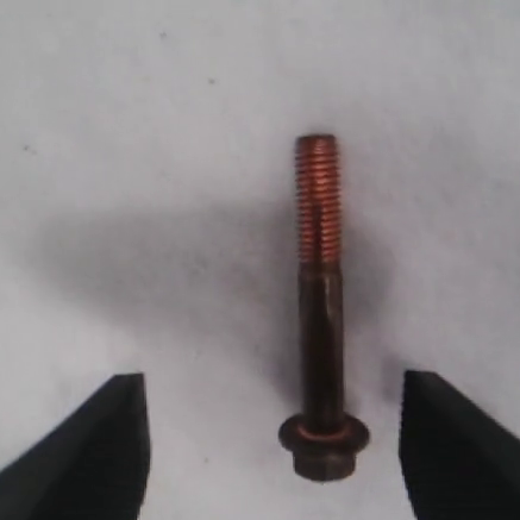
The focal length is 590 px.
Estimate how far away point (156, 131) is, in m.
0.141
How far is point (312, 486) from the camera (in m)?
0.154
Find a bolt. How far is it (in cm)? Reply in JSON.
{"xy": [320, 308], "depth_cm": 12.9}
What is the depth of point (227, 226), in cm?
14.2
